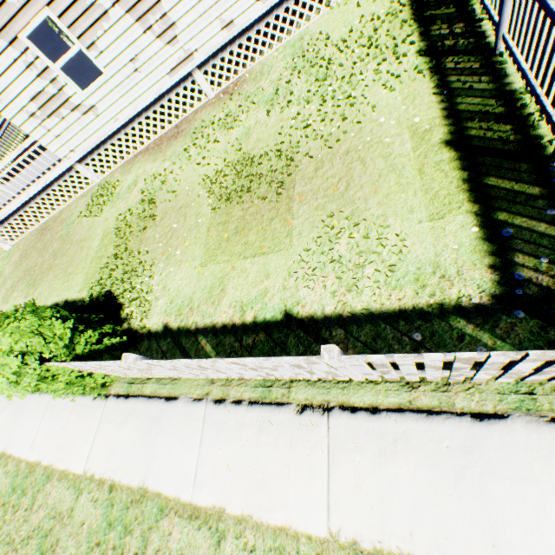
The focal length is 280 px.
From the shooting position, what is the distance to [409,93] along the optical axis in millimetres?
4941

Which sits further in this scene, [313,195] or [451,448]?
[313,195]

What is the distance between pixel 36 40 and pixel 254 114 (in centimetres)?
995

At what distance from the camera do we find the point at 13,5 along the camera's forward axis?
622cm

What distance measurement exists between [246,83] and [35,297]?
873 cm

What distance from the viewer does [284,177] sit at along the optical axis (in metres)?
5.45

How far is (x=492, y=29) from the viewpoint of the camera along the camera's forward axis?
468 cm

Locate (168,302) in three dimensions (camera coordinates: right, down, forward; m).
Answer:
(-2.12, 0.48, 5.41)

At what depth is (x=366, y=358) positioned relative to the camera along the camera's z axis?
2.31 meters

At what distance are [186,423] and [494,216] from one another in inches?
193

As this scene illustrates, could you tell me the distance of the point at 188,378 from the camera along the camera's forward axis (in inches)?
172

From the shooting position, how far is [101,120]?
8391mm

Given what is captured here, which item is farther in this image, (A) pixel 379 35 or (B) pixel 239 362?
(A) pixel 379 35

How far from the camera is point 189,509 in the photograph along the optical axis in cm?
342

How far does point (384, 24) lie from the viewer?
6195 mm

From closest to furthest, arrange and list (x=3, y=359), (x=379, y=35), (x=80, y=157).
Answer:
(x=3, y=359) → (x=379, y=35) → (x=80, y=157)

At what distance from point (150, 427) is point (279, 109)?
7004 millimetres

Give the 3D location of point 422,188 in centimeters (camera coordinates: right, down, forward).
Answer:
(210, -128, 401)

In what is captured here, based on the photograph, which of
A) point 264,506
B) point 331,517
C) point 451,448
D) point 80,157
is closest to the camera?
point 451,448

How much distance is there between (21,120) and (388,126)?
9.92m

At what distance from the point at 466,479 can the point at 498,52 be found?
6.04 meters

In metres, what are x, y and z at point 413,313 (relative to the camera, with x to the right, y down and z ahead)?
(1.63, 0.43, 3.34)
